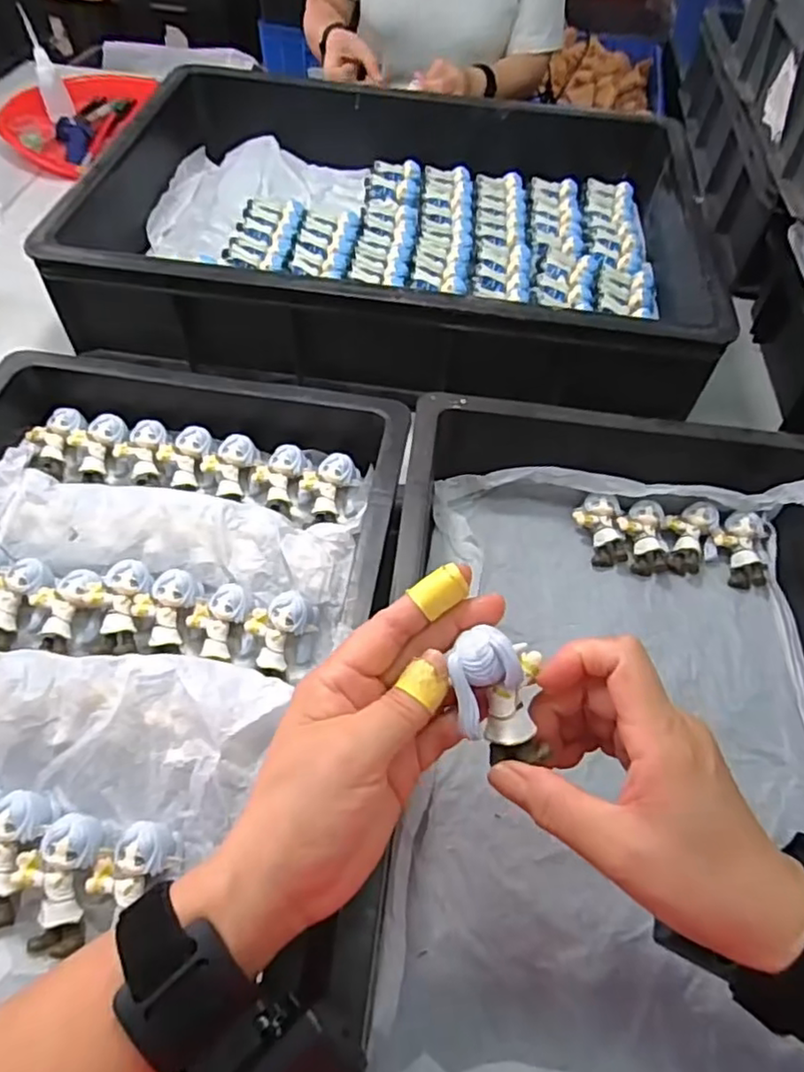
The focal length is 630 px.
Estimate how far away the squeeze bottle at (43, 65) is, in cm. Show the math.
Edge pixels: (20, 4), (63, 118)
Physical span ≈ 16.8 cm
Apparent span = sqrt((63 - 20)^2 + (118 - 4)^2) = 122 px
Distance = focal length * physical span / apparent span = 630 * 16.8 / 122 = 86.8 cm
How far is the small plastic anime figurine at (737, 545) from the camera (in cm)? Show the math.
Edge pixels: (740, 511), (740, 589)
Physical span ≈ 6.2 cm
Apparent span = 589 - 511 = 78 px
Distance = focal length * physical span / apparent span = 630 * 6.2 / 78 = 50.1 cm
